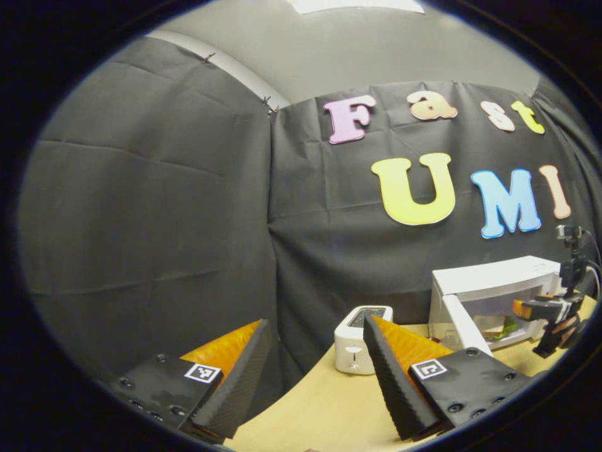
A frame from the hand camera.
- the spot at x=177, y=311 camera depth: 48.3 centimetres
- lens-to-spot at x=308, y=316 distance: 85.0 centimetres
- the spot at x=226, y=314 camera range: 62.9 centimetres
